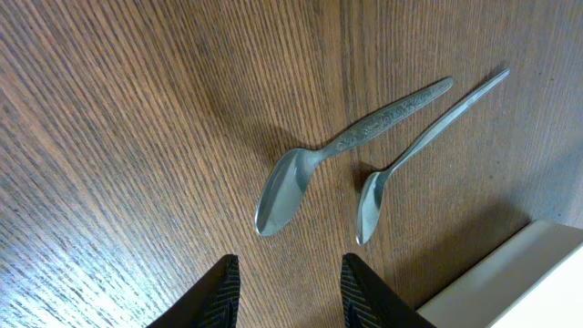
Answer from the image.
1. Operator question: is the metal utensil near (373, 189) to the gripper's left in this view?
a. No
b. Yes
a
